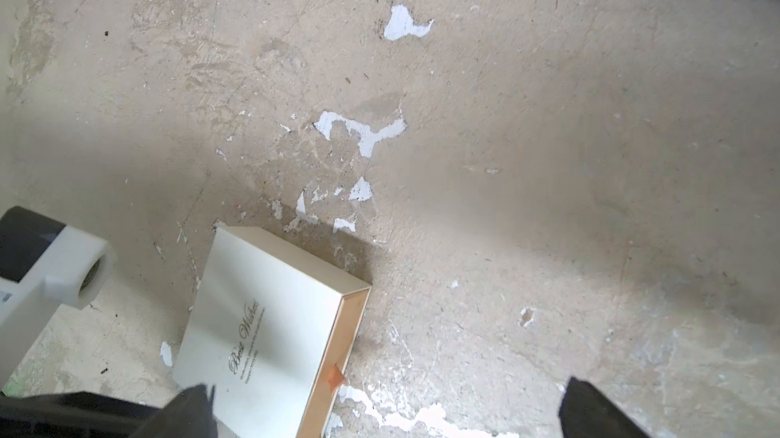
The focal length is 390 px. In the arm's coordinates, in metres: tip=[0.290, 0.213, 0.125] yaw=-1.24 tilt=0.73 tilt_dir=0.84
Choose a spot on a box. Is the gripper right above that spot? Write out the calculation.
Box: pixel (266, 341)
Where the gripper would land: (474, 329)
Offset right in the image: about -0.105 m
Offset up in the image: about -0.009 m
Image right, in the arm's axes = (cos(yaw), sin(yaw)) = (cos(-1.24), sin(-1.24)) = (0.325, -0.946)
Image up, in the arm's axes = (-sin(yaw), cos(yaw)) = (0.946, 0.325)
Move = offset right * image right + offset up * image up = -0.105 * (0.325, -0.946) + (-0.009) * (0.946, 0.325) = (-0.043, 0.096) m
Goal = tip + move = (0.290, 0.213) + (-0.043, 0.096) = (0.247, 0.309) m
Length of the move = sqrt((-0.043)^2 + 0.096^2) = 0.105 m
Lined up (within 0.02 m)? 0.105 >= 0.02, so no
